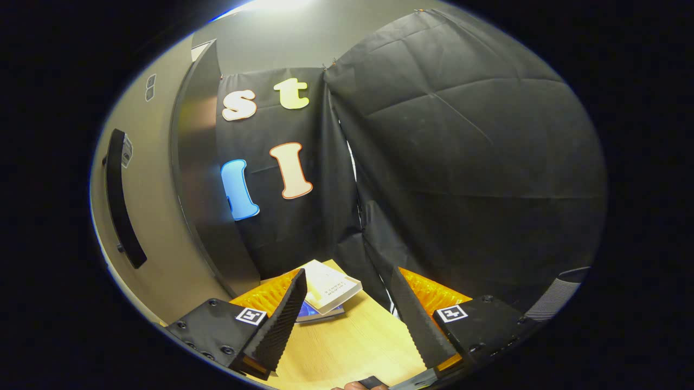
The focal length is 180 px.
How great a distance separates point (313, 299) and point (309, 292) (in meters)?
0.04

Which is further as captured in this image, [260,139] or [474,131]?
[260,139]

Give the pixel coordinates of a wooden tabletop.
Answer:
[353, 346]

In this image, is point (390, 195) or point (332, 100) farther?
point (332, 100)

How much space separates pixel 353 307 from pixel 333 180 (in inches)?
27.00

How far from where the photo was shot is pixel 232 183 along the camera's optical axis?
24.51 inches

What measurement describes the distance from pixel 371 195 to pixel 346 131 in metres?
0.40

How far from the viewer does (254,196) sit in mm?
698

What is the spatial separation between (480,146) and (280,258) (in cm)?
93.5

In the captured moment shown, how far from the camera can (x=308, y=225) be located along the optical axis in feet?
2.87

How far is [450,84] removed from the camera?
329mm

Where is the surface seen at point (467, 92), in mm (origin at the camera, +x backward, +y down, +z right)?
(-300, -341, 337)

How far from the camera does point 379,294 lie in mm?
841

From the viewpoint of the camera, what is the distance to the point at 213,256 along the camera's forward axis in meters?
0.26

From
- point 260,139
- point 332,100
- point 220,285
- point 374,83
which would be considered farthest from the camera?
point 332,100

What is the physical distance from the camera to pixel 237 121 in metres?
0.63

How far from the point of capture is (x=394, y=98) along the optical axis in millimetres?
505

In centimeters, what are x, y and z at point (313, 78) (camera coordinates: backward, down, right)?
(-83.2, -88.2, -22.0)
